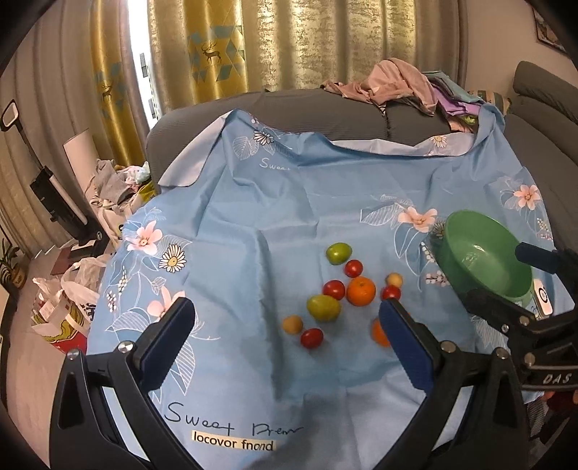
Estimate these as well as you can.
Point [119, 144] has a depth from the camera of 78.2 centimetres.
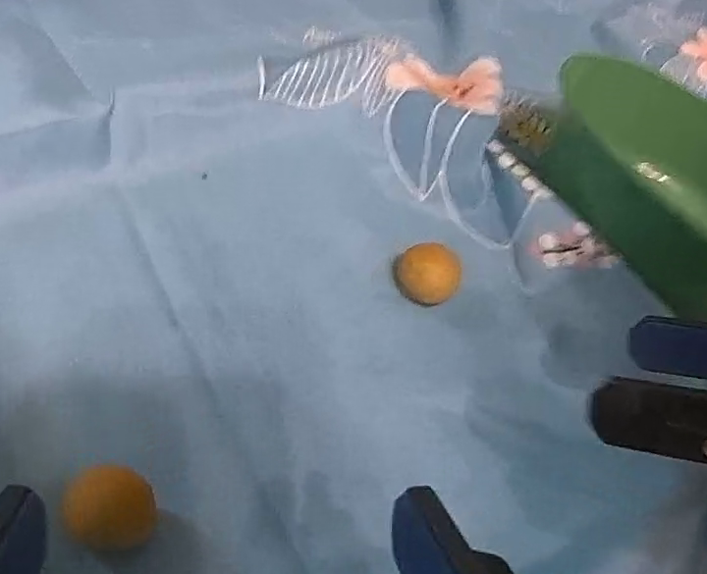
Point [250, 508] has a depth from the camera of 17.6 centimetres.
